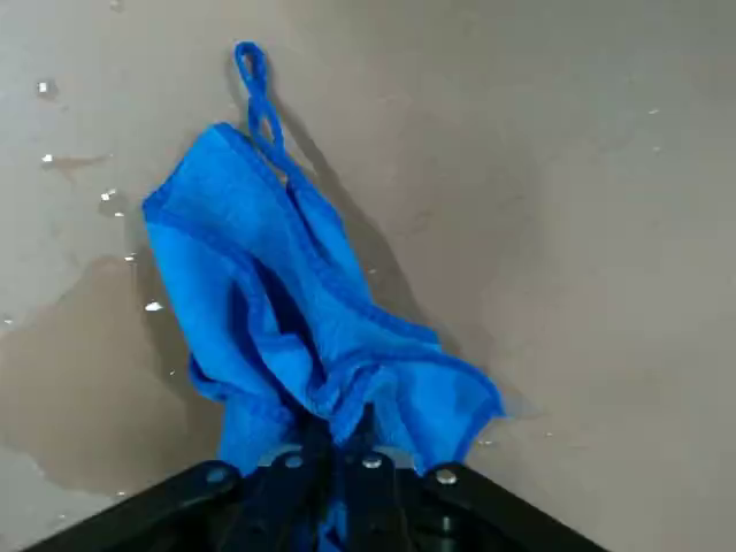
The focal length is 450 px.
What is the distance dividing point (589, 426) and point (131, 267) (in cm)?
19.1

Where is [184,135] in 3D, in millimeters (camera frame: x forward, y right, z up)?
(158, -66, 53)

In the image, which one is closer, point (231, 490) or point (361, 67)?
point (231, 490)

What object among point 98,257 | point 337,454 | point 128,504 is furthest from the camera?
point 98,257

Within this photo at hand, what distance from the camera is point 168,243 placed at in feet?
0.443

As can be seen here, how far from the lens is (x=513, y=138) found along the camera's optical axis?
171 millimetres

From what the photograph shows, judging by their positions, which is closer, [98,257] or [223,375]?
[223,375]

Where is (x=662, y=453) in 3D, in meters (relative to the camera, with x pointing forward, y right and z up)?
(0.191, 0.127, -0.074)

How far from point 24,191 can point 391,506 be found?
0.532 feet

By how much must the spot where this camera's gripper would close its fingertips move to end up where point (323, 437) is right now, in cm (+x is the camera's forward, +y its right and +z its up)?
(-3.0, -0.5, 0.7)

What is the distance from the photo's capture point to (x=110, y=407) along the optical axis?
16.5cm

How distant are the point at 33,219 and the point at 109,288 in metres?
0.035

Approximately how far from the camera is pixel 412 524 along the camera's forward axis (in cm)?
8.5

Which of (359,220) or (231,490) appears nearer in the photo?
(231,490)

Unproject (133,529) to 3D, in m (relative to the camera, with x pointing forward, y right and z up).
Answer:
(0.085, -0.046, -0.048)

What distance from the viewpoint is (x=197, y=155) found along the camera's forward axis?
0.137 metres

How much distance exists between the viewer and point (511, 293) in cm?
17.6

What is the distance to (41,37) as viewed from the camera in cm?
15.1

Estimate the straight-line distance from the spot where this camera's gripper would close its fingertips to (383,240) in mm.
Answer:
69

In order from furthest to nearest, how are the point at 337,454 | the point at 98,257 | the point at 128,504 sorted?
1. the point at 98,257
2. the point at 337,454
3. the point at 128,504

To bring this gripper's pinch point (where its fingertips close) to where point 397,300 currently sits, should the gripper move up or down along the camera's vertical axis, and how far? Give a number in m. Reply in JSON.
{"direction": "up", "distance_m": 0.044}

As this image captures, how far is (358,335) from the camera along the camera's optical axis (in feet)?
0.431

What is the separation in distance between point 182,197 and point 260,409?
0.070 m

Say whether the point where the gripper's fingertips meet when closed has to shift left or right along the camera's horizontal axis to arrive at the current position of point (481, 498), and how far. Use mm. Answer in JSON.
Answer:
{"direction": "right", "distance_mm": 32}

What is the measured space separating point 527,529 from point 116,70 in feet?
0.601

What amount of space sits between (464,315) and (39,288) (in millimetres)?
157

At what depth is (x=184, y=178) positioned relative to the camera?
138 mm
